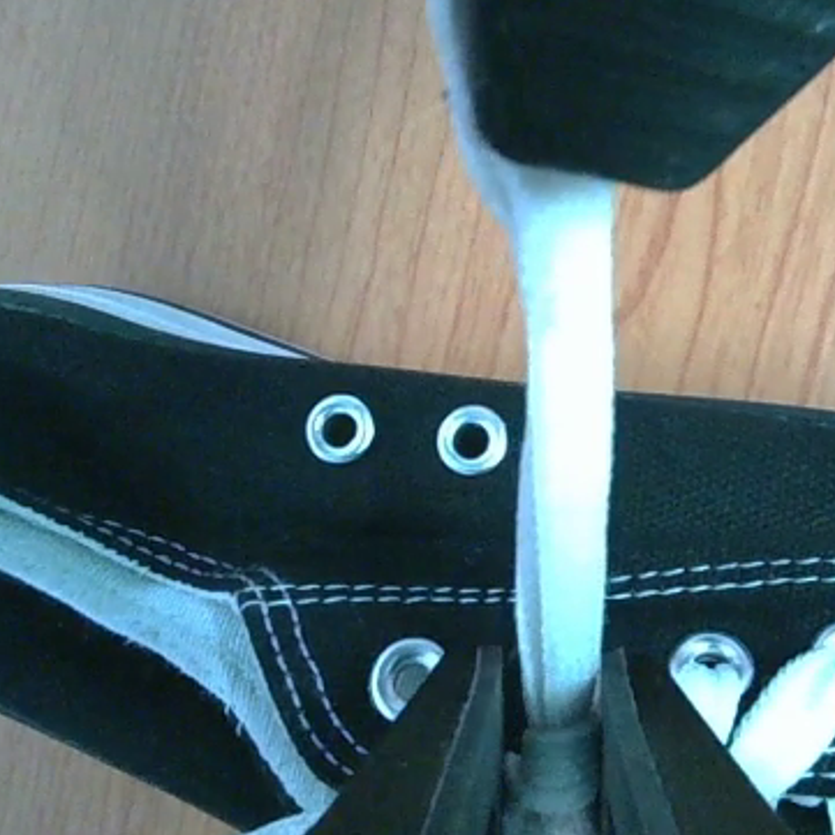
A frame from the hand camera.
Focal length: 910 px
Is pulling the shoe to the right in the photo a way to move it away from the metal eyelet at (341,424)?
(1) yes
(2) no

(2) no

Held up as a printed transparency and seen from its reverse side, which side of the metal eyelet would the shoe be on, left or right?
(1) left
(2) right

(2) right

